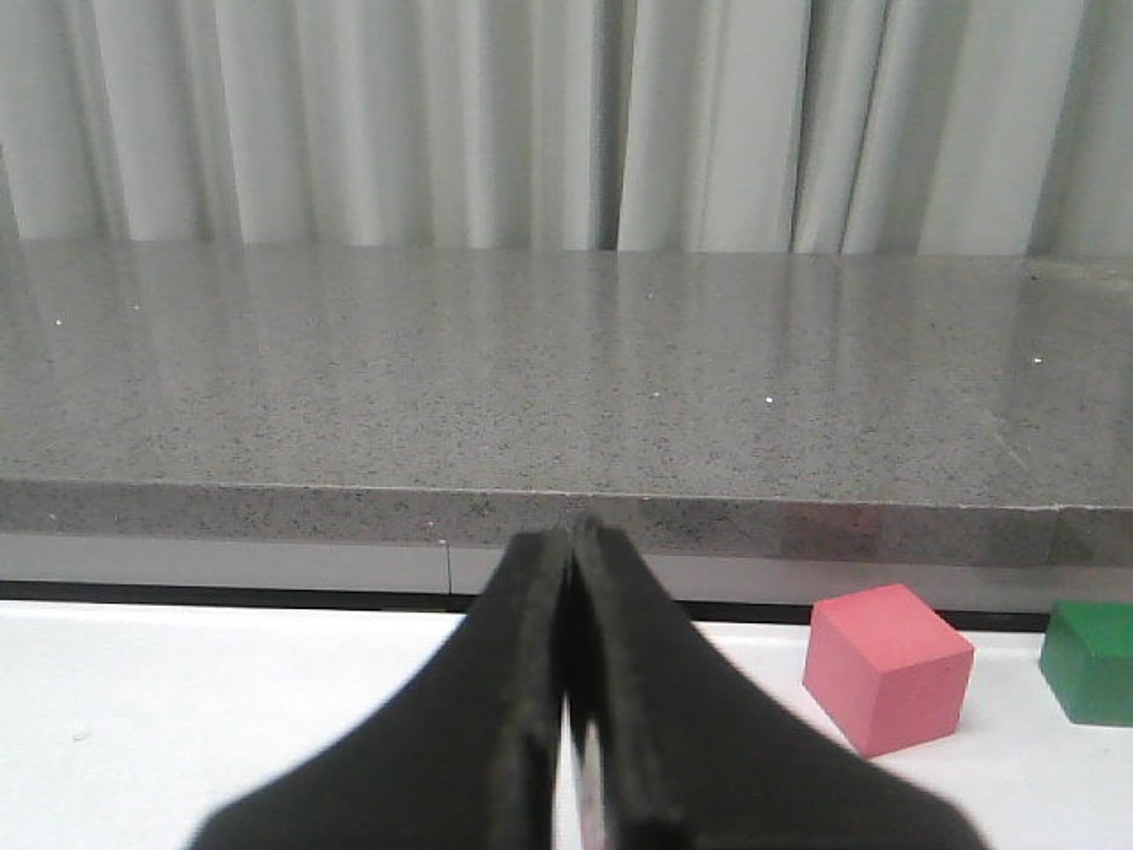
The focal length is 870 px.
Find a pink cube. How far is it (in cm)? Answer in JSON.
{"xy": [887, 663], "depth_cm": 45.5}
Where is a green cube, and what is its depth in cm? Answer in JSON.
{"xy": [1087, 647], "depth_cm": 48.3}
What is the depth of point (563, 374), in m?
0.72
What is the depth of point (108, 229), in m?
1.20
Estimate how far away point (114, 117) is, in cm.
109.8
